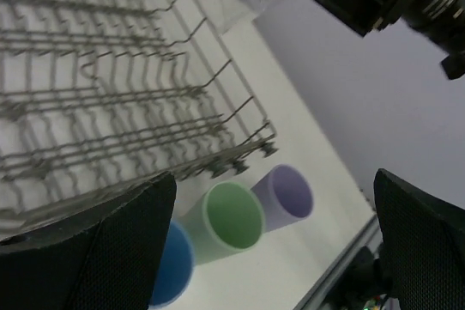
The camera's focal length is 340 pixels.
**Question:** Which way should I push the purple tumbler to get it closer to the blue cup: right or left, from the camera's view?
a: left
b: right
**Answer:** a

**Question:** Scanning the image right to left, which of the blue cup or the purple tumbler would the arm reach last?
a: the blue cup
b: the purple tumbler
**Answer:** a

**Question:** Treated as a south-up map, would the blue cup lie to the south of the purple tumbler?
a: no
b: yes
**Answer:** a

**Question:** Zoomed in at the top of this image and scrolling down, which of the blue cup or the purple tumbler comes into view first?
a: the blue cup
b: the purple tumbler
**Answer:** b

